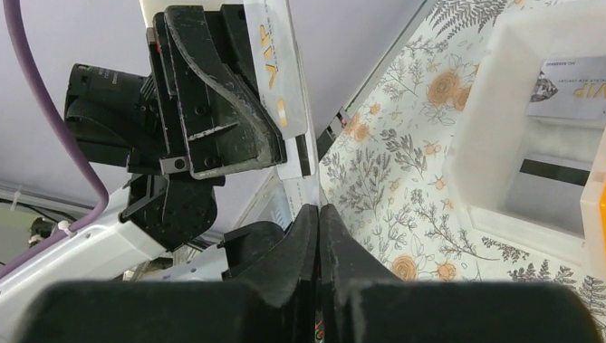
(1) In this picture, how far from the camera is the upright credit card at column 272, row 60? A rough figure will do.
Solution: 17 centimetres.
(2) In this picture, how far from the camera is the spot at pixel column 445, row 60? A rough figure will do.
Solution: 47 centimetres.
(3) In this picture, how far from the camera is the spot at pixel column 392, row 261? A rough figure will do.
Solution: 44 centimetres.
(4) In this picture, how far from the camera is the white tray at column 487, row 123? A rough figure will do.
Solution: 32 centimetres.
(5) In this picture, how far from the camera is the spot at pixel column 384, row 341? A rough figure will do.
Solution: 3 centimetres.
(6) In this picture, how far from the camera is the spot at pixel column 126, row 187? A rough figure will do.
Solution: 37 centimetres.
